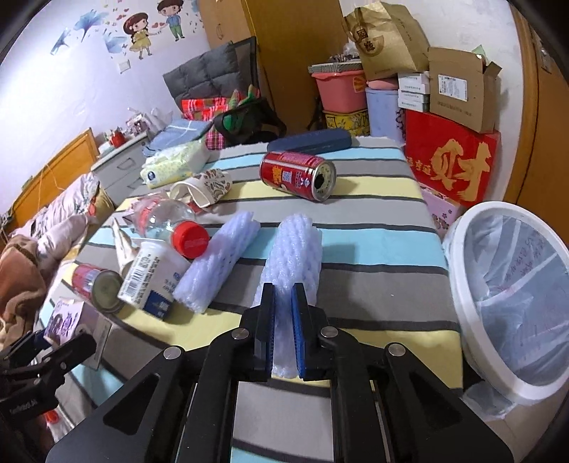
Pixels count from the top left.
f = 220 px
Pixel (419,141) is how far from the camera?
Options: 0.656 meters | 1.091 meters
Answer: 0.656 meters
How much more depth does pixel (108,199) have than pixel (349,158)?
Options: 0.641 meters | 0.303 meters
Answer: 0.641 meters
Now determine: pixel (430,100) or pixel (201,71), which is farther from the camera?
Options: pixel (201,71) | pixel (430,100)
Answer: pixel (201,71)
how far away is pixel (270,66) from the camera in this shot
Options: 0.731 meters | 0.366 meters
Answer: 0.731 meters
